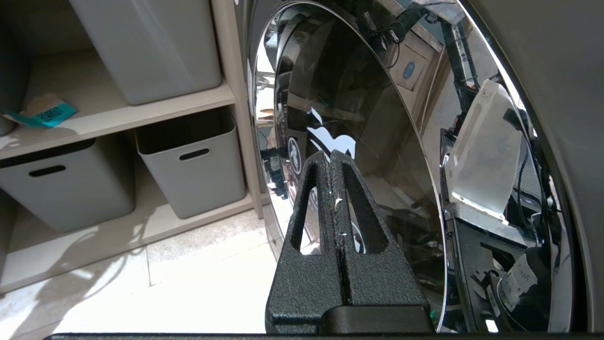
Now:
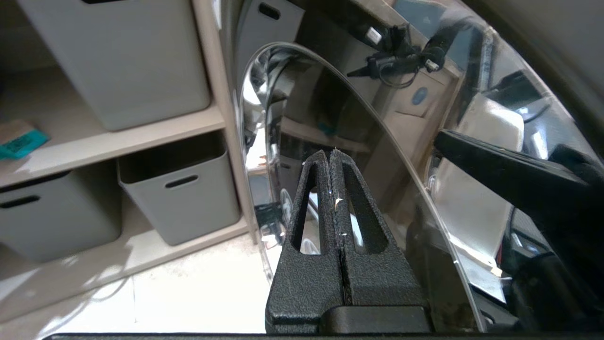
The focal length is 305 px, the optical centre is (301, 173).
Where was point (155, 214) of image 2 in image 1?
[169, 186]
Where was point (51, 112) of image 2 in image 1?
[77, 89]
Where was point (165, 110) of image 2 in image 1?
[181, 87]
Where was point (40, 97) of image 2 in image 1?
[66, 76]
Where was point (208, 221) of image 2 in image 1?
[217, 195]
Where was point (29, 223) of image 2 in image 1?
[55, 192]
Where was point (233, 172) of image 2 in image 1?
[241, 148]
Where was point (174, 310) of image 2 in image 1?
[185, 276]
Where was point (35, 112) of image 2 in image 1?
[63, 88]
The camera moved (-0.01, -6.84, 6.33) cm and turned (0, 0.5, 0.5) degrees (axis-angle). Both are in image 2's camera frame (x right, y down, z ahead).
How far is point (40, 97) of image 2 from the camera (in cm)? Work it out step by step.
In image 1: (66, 76)
Lens distortion: small
Without the rotation = (66, 76) rotated by (0, -0.5, -0.5) degrees = (61, 77)
Shift in x = 61 - 40 = 21 px
Pixels from centre = 61 - 301 = -240 px
Depth = (focal length · move right - pixels from centre · move ahead) / shift = (305 · (-0.01) - (-240) · 6.33) / 21 = (-3.05 - (-1519.2)) / 21 = 1516.15 / 21 = 72.2 cm
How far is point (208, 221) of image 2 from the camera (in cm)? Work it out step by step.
In image 1: (217, 195)
Lens distortion: small
Without the rotation = (217, 195) rotated by (0, -0.5, -0.5) degrees = (214, 196)
Shift in y = 196 - 221 = -25 px
Pixels from centre = 196 - 173 = 23 px
Depth = (focal length · move down - pixels from centre · move ahead) / shift = (305 · (-6.84) - 23 · 6.33) / (-25) = (-2086.2 - 145.59) / (-25) = -2231.79 / (-25) = 89.3 cm
